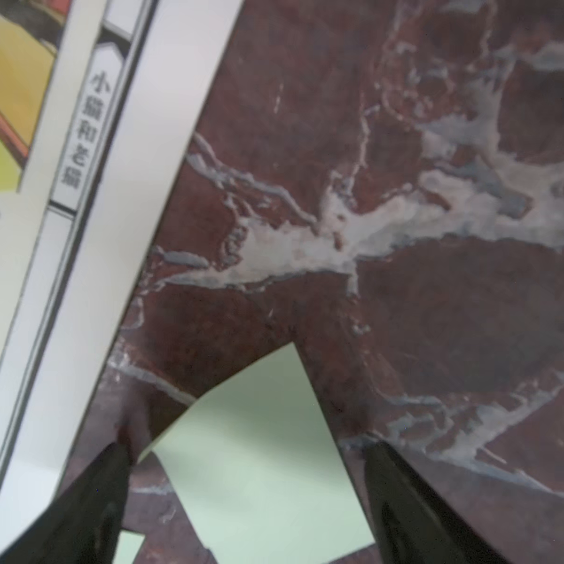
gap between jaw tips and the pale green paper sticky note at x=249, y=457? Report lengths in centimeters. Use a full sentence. The Euclidean distance from the gripper fingertips to the pale green paper sticky note at x=249, y=457 is 0.3 cm.
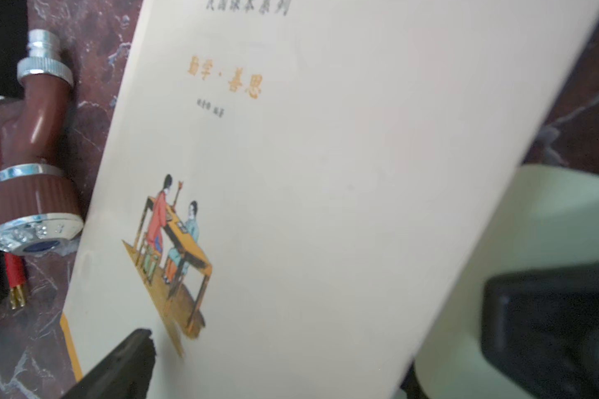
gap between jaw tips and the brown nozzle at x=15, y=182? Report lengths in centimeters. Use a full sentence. The Euclidean distance from the gripper fingertips to the brown nozzle at x=15, y=182 is 14.4 cm.
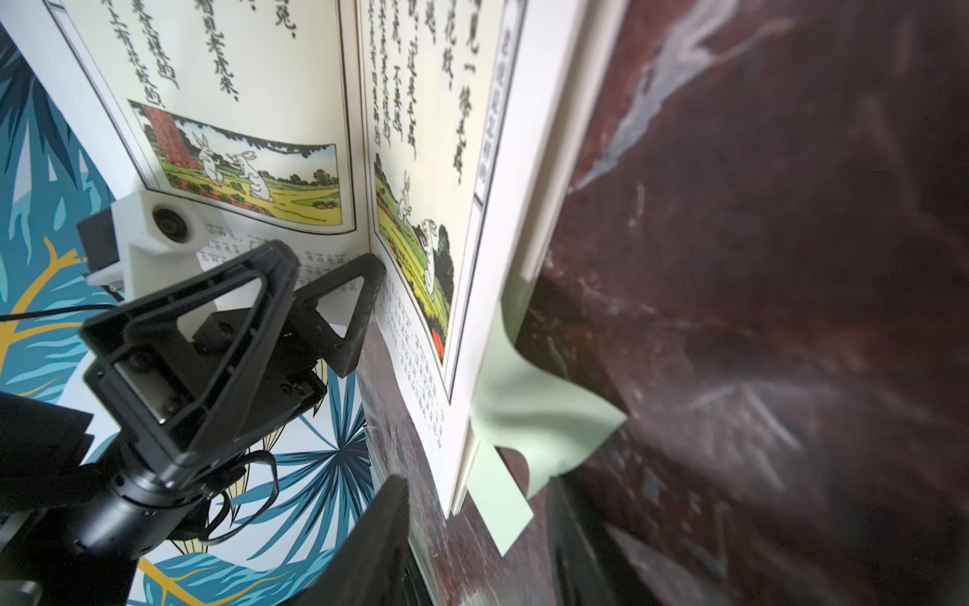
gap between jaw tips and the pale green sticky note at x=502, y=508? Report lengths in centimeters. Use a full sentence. The Euclidean distance from the gripper fingertips to the pale green sticky note at x=502, y=508 is 4.9 cm.
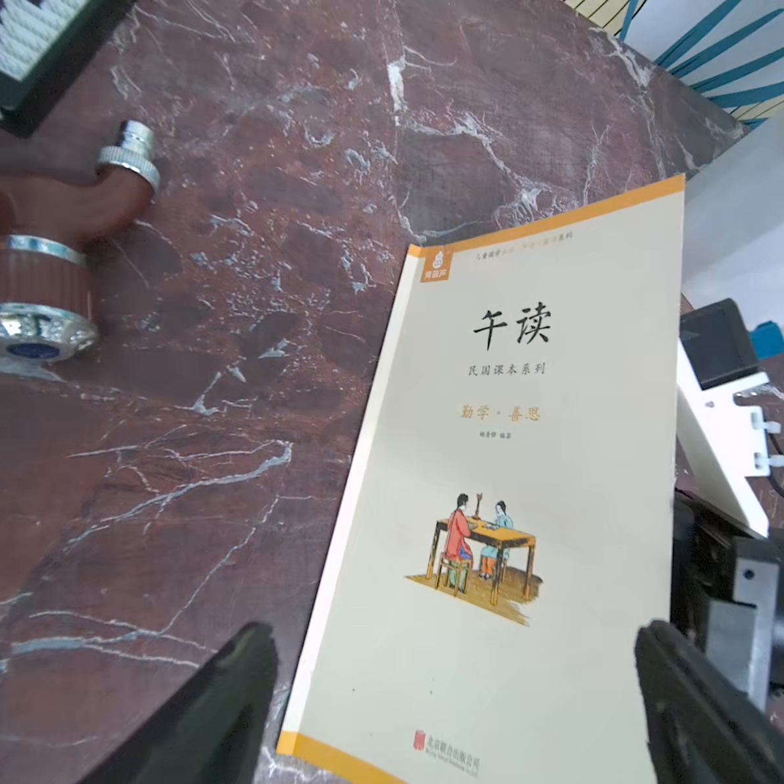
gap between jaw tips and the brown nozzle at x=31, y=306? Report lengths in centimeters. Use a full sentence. The Euclidean distance from the gripper fingertips to the brown nozzle at x=31, y=306 is 18.2 cm.
